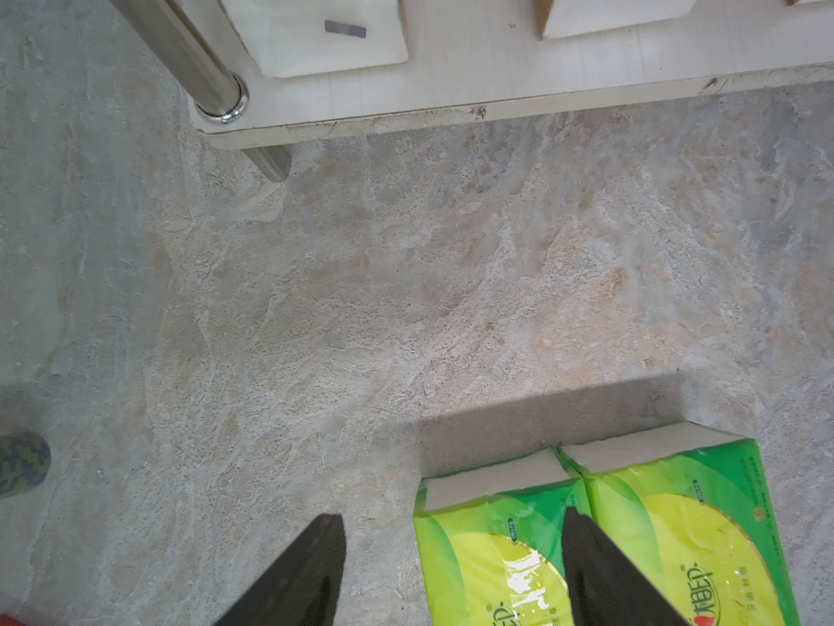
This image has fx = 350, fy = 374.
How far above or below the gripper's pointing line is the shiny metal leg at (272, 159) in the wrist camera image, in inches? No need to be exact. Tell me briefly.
Just 3 inches up.

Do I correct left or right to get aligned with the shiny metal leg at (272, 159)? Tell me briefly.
My answer: left.

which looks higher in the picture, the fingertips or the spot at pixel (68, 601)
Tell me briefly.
The fingertips are higher in the picture.

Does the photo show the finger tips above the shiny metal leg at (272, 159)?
No.

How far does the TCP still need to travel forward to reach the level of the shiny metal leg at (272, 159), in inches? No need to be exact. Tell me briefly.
8 inches more.

